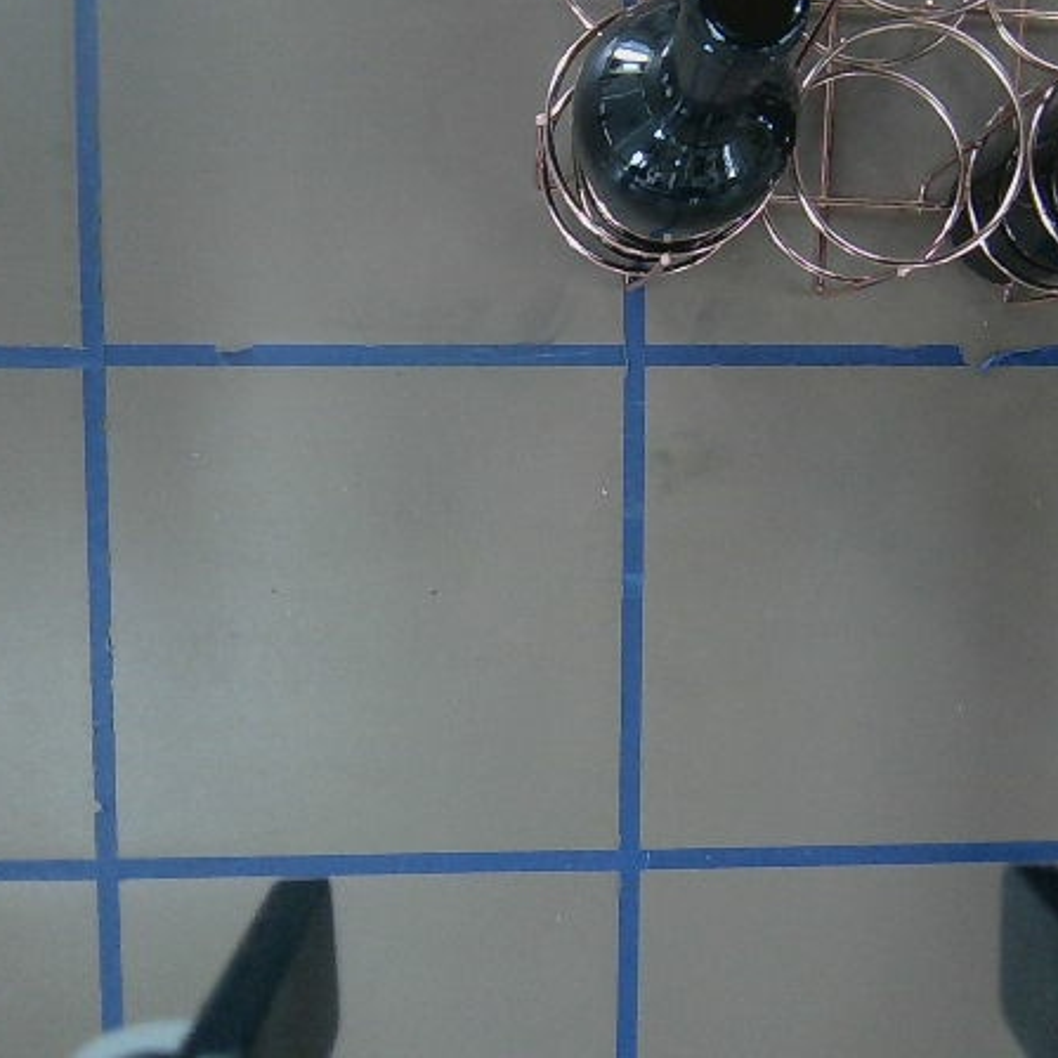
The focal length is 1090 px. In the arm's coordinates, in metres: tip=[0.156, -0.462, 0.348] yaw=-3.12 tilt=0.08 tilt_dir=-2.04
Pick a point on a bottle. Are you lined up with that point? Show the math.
Bottle: pixel (686, 90)
Spot straight below the gripper: (582, 597)
Gap right in the image: about 0.024 m
Gap up in the image: about 0.162 m
Image right, in the arm's axes = (cos(yaw), sin(yaw)) = (cos(-3.12), sin(-3.12)) = (-1.000, -0.022)
Image up, in the arm's axes = (-sin(yaw), cos(yaw)) = (0.022, -1.000)
Move = gap right * image right + gap up * image up = 0.024 * (-1.000, -0.022) + 0.162 * (0.022, -1.000) = (-0.020, -0.163) m
Target = tip + move = (0.156, -0.462) + (-0.020, -0.163) = (0.136, -0.625) m
Length of the move = sqrt((-0.020)^2 + (-0.163)^2) = 0.164 m
Lined up (within 0.02 m)? 0.164 >= 0.02, so no
